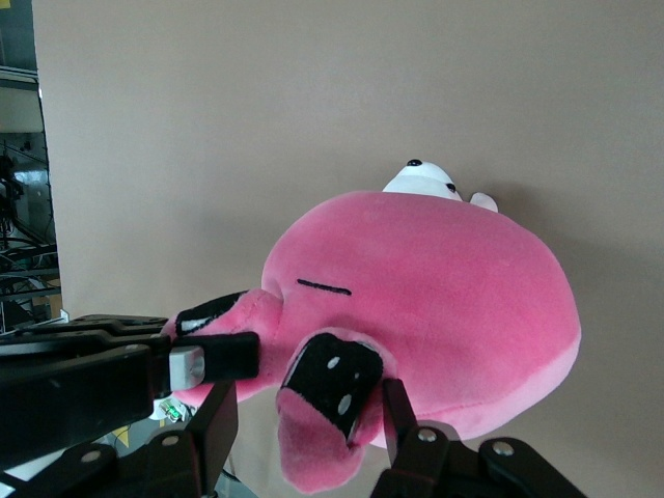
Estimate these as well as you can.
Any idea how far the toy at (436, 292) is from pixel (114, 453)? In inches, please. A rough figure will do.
6in

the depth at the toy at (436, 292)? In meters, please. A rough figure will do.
0.20m

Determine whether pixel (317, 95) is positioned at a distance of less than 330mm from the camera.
no

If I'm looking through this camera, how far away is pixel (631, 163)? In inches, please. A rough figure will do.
16in

